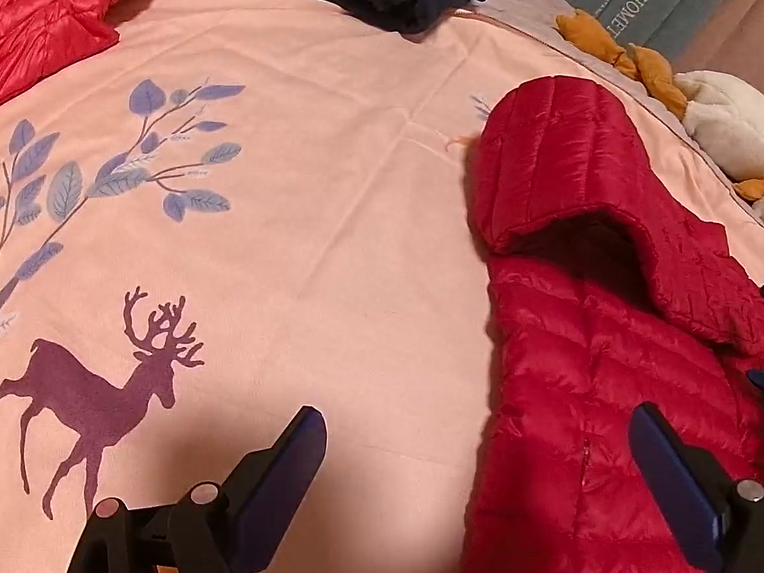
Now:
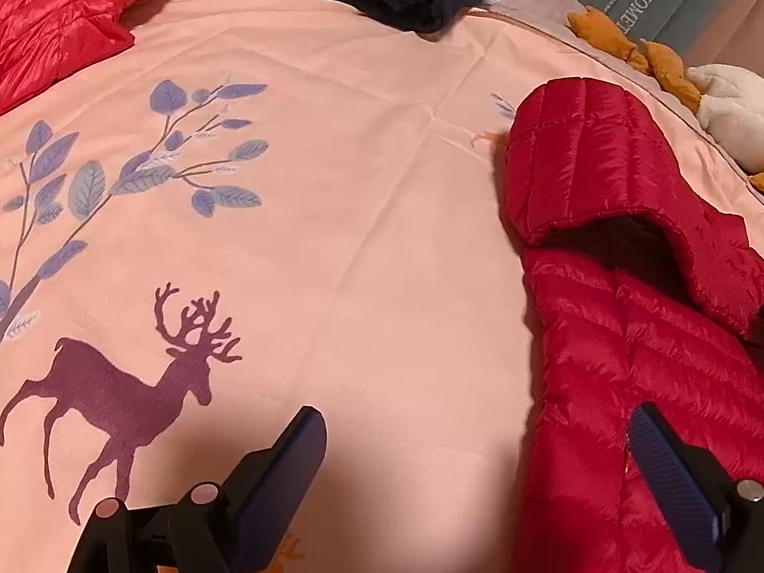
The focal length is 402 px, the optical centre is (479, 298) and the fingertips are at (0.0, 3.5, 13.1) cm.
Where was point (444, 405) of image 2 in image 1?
[400, 413]
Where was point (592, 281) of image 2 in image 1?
[558, 291]
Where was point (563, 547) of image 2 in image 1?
[513, 558]
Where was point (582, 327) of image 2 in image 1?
[543, 338]
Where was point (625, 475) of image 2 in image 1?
[581, 488]
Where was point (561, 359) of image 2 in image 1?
[519, 370]
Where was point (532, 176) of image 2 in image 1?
[497, 179]
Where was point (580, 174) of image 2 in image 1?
[540, 174]
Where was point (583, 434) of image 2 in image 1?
[538, 447]
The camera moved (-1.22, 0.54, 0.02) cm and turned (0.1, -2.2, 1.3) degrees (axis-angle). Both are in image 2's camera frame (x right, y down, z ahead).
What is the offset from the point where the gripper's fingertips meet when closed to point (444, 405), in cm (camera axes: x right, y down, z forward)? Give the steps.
Match in image 1: (400, 413)
Lens distortion: too large to triangulate
Depth ≈ 17.2 cm
Right of the camera = (x - centre x) · depth / focal length = (444 - 479) · 17.2 / 402 = -1.5 cm
Down from the camera = (y - centre y) · depth / focal length = (405 - 298) · 17.2 / 402 = 4.6 cm
Offset = (right, down, depth) - fingertips = (-1.5, 4.6, 17.2) - (0.0, 3.5, 13.1) = (-1.5, 1.1, 4.1) cm
Between the fingers? no
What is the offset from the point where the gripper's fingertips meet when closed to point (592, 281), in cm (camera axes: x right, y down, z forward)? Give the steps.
Match in image 1: (558, 291)
Lens distortion: too large to triangulate
Depth ≈ 24.5 cm
Right of the camera ≈ 7.1 cm
Down from the camera ≈ -1.1 cm
Offset = (right, down, depth) - fingertips = (7.1, -1.1, 24.5) - (0.0, 3.5, 13.1) = (7.1, -4.6, 11.4) cm
Between the fingers? no
